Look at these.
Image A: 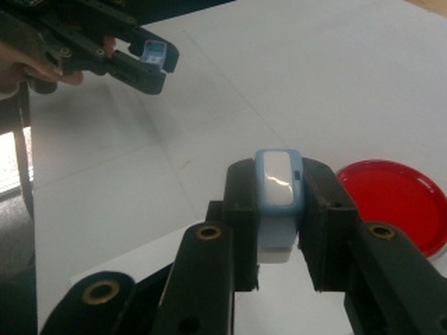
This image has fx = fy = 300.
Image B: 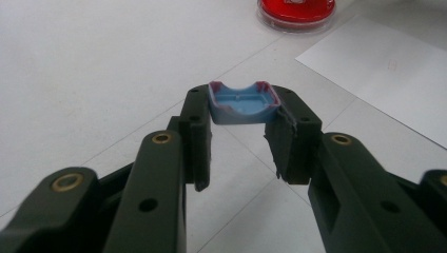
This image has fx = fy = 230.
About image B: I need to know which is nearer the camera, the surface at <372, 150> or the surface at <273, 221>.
The surface at <273, 221>

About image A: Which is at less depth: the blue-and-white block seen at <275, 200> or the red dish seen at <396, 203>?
The blue-and-white block

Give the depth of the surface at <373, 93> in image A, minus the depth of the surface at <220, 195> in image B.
14.2 cm

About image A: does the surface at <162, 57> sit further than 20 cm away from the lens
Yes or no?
Yes

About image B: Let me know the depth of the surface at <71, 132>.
16.9 cm

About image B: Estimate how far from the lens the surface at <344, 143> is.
7.5 cm

